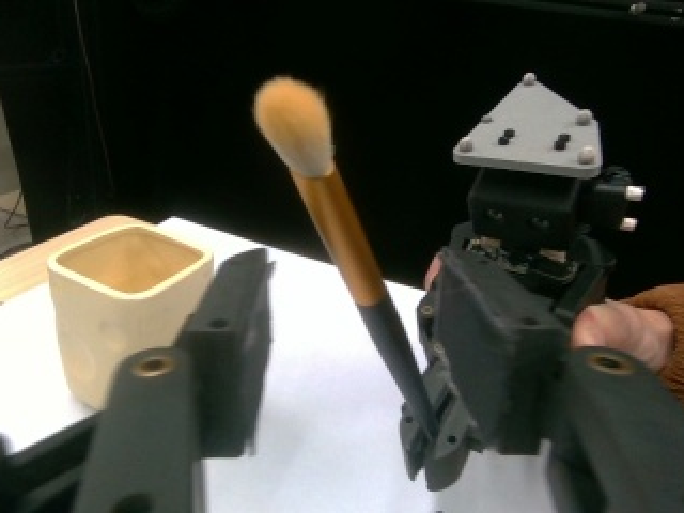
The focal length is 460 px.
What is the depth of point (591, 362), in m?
0.067
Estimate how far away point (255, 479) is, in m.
0.292
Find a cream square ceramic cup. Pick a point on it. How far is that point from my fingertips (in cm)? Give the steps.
Where the fingertips would meet: at (353, 284), depth ≈ 11.2 cm
Cream square ceramic cup: at (129, 276), depth ≈ 35.1 cm
Ahead = object depth - fingertip depth = 35.1 - 11.2 = 23.9 cm
Right of the fingertips ≈ -14.7 cm
Down from the fingertips ≈ 0.9 cm
Total distance = √(ahead² + right² + down²) = √(23.9² + (-14.7)² + 0.9²) = 28.1 cm
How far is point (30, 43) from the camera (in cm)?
112.5
